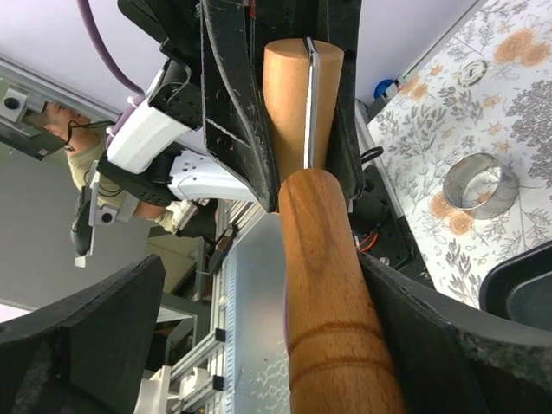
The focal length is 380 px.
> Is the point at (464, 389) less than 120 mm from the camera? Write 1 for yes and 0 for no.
1
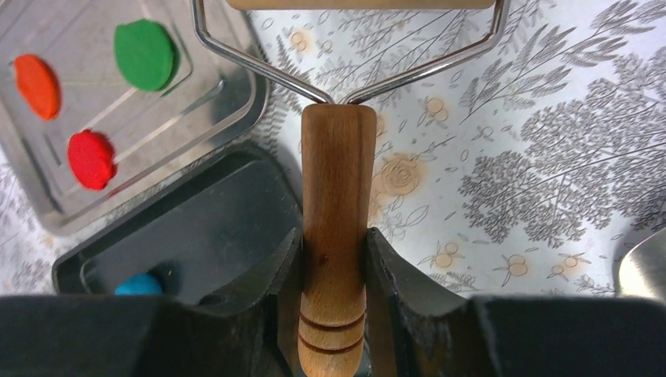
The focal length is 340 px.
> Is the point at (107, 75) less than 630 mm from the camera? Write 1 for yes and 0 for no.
1
